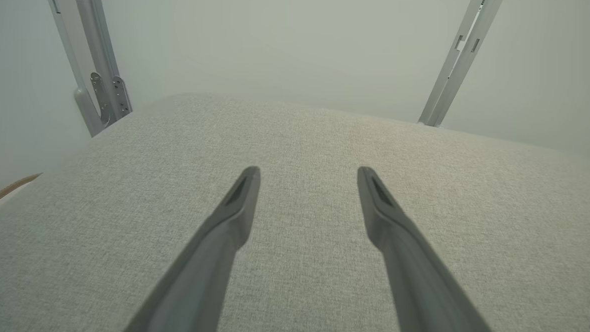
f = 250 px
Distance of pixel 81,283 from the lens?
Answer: 171 millimetres.
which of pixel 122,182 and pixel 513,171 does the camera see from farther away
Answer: Pixel 513,171.
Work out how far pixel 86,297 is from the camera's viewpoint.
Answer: 165 millimetres.
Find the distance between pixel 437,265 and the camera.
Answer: 63 millimetres.
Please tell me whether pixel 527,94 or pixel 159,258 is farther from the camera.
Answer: Pixel 527,94.
